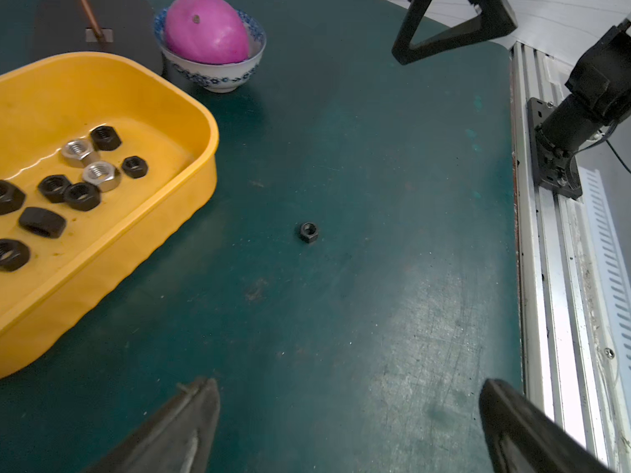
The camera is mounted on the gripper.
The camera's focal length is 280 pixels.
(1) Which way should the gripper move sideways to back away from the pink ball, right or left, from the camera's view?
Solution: right
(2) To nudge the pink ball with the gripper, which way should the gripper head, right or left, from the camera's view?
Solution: left
